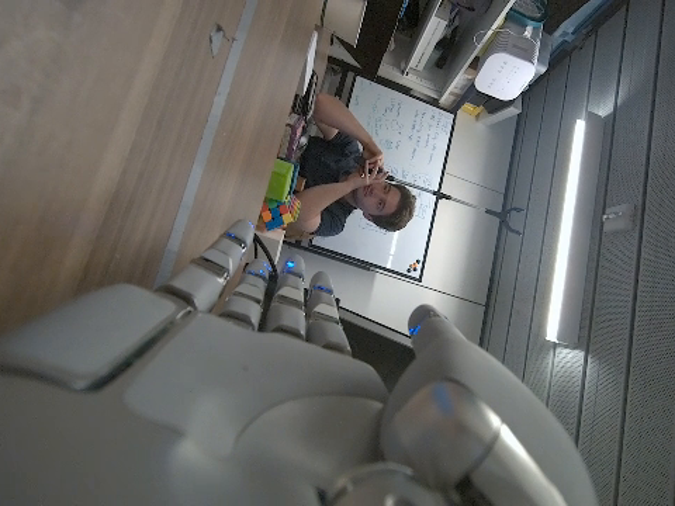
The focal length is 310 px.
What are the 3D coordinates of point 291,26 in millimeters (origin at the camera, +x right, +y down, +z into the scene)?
(-52, -244, 370)

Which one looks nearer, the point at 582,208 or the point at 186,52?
the point at 186,52

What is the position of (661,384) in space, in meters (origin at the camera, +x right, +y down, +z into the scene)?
(1.267, 0.475, 1.166)

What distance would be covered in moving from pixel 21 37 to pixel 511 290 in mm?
2423

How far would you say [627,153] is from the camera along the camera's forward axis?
1565mm

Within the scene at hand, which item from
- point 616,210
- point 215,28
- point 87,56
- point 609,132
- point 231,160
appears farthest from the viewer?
point 609,132

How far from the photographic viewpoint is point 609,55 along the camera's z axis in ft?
6.040

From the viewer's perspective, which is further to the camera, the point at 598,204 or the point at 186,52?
the point at 598,204

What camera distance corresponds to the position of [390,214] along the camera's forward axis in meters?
1.418

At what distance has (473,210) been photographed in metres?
2.386

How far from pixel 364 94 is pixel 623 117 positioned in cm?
148.6

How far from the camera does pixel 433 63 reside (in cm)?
235.1

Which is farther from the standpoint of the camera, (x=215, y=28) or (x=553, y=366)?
(x=553, y=366)

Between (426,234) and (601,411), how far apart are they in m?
1.235

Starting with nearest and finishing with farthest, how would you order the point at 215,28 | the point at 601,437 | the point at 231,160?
the point at 215,28
the point at 231,160
the point at 601,437

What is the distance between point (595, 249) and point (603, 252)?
4.8 cm

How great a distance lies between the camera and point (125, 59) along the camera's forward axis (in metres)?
0.122

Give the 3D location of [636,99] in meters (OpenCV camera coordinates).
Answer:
(1.564, -0.742, 1.598)

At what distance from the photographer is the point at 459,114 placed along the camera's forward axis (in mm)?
2449

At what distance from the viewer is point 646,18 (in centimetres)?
167.1

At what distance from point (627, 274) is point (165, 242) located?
1897mm

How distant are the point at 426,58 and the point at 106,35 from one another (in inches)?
99.51

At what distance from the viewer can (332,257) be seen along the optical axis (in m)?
2.027
